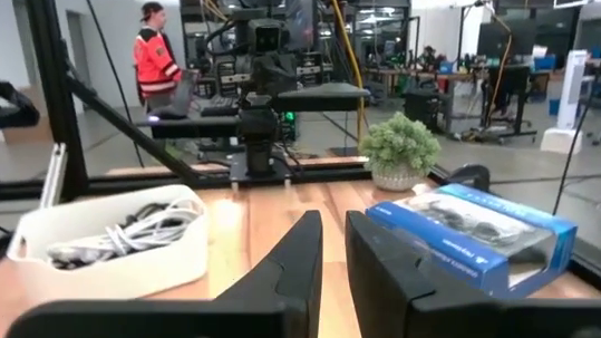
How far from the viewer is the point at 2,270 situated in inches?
18.78

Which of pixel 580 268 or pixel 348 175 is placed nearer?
pixel 580 268

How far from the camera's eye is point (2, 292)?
0.430m

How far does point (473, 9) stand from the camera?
17.605 ft

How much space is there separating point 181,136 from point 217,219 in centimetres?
66.9

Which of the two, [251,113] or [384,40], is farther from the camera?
[384,40]

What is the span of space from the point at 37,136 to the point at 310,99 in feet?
16.421

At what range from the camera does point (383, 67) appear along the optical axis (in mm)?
5721

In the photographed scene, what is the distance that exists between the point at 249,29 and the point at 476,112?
5.371 m

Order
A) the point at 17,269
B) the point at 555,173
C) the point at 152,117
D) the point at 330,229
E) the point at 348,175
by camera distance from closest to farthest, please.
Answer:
the point at 17,269, the point at 330,229, the point at 348,175, the point at 152,117, the point at 555,173

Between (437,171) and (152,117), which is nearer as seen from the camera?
(437,171)

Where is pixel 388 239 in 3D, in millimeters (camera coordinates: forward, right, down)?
(84, 20, 16)

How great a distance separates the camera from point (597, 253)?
7.005ft

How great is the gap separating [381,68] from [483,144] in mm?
1988

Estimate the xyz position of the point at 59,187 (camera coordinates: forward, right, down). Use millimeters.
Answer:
(663, -442, 35)

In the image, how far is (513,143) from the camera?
15.210ft

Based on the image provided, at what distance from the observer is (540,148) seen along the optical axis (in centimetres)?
438.5

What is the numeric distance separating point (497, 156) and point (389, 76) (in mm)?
2350

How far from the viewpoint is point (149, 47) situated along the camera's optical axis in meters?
3.532

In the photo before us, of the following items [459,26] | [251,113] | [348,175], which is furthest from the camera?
[459,26]

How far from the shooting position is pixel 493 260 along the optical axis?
1.182 ft

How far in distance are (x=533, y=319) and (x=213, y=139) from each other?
1.258 m

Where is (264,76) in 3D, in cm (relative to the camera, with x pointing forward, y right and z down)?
(55.3, -5.4, -14.2)
